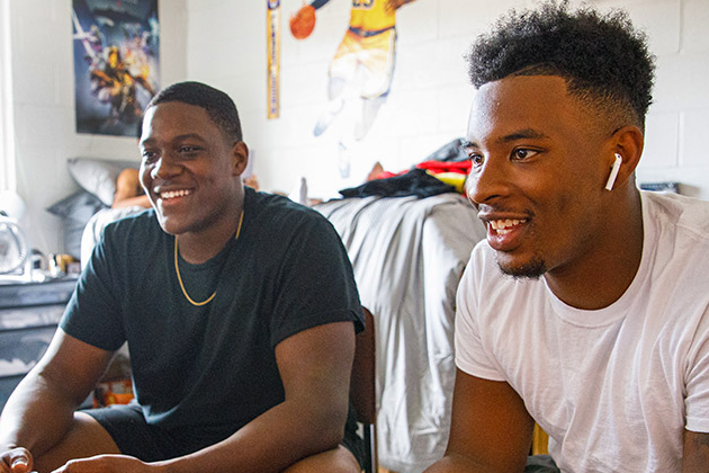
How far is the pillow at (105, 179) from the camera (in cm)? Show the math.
Endpoints: (67, 164), (135, 164)
Real size ≈ 34.3 cm
Apparent size = 135 − 67 = 68 px
Focal length ≈ 820 px
Depth = focal length × real size / apparent size = 820 × 34.3 / 68 = 413.6 cm
